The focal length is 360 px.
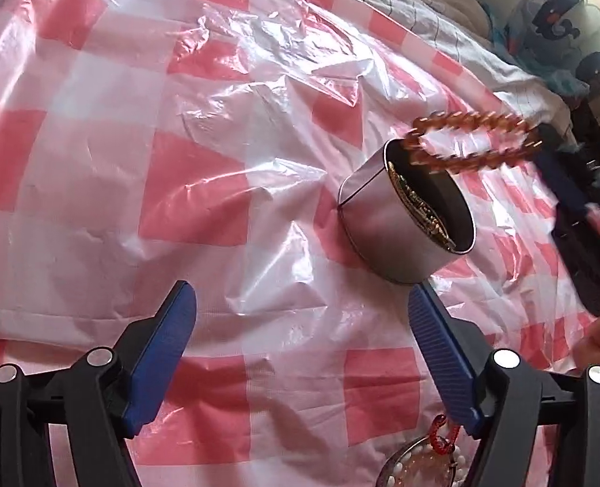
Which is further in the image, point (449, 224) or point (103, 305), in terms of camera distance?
point (449, 224)

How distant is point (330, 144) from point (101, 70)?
6.50 inches

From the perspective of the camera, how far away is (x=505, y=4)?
0.80 meters

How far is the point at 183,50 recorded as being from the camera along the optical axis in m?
0.20

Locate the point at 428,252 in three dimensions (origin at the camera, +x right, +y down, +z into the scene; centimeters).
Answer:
(8.1, 0.7, 21.6)

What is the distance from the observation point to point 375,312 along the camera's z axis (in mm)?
205

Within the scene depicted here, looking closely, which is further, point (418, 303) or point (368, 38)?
point (368, 38)

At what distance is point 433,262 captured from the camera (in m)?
0.23

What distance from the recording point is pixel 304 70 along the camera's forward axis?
266mm

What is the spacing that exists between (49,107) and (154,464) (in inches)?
6.53

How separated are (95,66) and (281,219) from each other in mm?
136

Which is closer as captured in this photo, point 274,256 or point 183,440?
point 183,440

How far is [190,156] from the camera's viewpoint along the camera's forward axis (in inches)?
6.53

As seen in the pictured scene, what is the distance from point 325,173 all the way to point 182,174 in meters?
0.10

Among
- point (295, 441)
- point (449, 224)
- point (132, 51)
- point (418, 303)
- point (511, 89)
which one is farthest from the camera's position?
point (511, 89)

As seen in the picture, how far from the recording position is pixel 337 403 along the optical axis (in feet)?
0.55

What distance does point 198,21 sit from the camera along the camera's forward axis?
21.6 centimetres

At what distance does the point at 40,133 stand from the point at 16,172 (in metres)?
0.02

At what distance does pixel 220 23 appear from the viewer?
0.23 m

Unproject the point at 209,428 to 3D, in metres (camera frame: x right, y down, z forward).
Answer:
(-0.039, 0.082, 0.138)

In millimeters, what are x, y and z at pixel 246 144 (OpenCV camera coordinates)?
(-31, -56, 193)

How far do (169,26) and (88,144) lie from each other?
0.12 metres

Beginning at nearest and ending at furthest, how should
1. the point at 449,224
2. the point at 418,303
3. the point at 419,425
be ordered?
the point at 418,303 < the point at 419,425 < the point at 449,224
